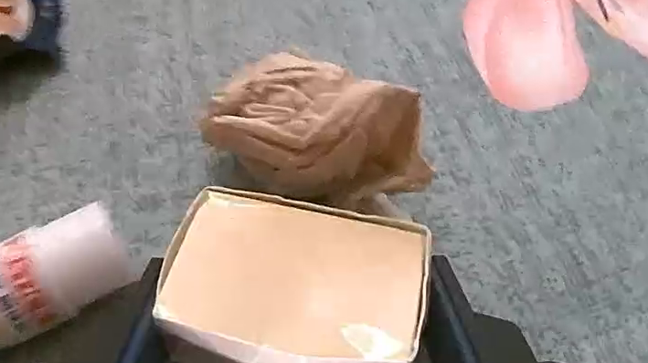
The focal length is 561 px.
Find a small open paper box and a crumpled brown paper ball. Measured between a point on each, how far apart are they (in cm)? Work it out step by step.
Small open paper box: at (296, 295), depth: about 10.4 cm
Crumpled brown paper ball: at (313, 131), depth: about 11.9 cm
Gap across the image: about 3.1 cm
Depth gap = 11.9 - 10.4 = 1.5 cm
Total distance = sqrt(gap across the image^2 + depth gap^2) = sqrt(3.1^2 + 1.5^2) = 3.4 cm
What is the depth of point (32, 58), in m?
0.181
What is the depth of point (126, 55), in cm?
18.1
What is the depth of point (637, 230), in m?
0.139
